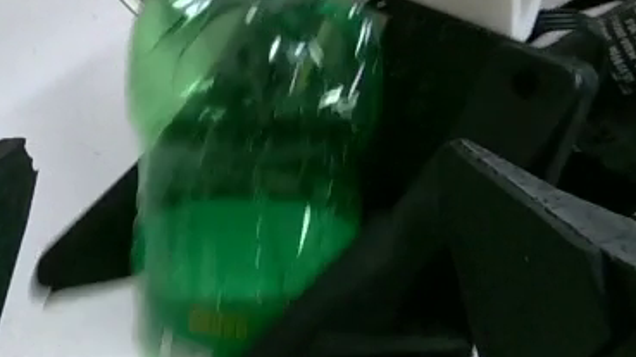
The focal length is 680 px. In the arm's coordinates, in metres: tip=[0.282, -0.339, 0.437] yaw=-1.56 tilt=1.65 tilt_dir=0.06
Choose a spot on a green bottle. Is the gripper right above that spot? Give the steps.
Green bottle: pixel (252, 87)
Where the gripper would land: (198, 187)
Offset right in the picture ≈ 0.002 m
Offset up in the picture ≈ 0.019 m
Picture right, in the arm's axes = (cos(yaw), sin(yaw)) = (cos(-1.56), sin(-1.56)) = (0.011, -1.000)
Picture up, in the arm's axes = (-sin(yaw), cos(yaw)) = (1.000, 0.011)
Move = offset right × picture right + offset up × picture up = 0.002 × (0.011, -1.000) + 0.019 × (1.000, 0.011) = (0.019, -0.002) m
New position = tip + move = (0.282, -0.339) + (0.019, -0.002) = (0.301, -0.341) m
Distance to move = √(0.019² + (-0.002)²) = 0.019 m
Lined up (within 0.02 m)? 0.019 < 0.02, so yes
